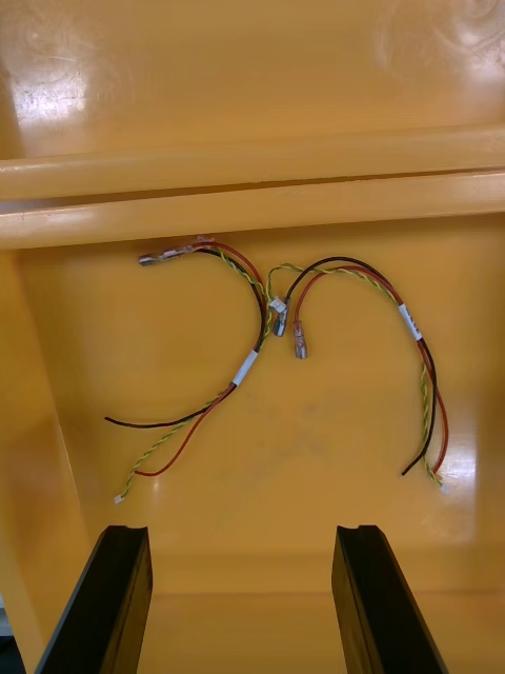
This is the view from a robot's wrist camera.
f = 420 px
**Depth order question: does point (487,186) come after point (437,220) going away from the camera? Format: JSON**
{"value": false}

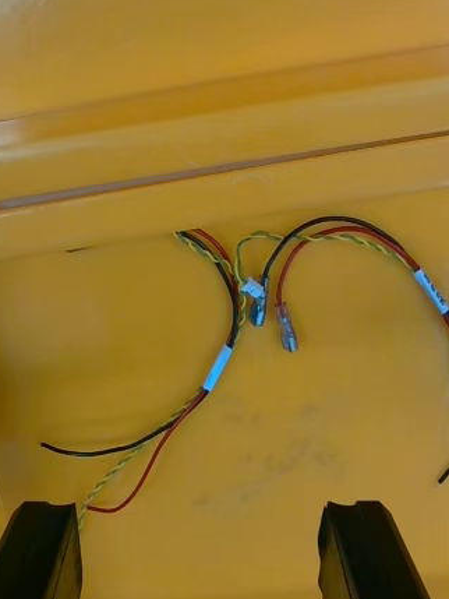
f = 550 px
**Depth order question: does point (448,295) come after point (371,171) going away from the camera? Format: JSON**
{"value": true}

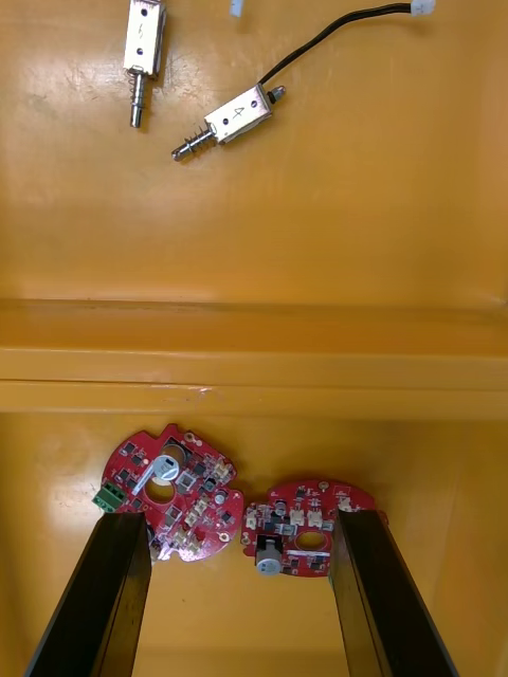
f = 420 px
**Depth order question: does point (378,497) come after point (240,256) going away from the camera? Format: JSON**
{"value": true}

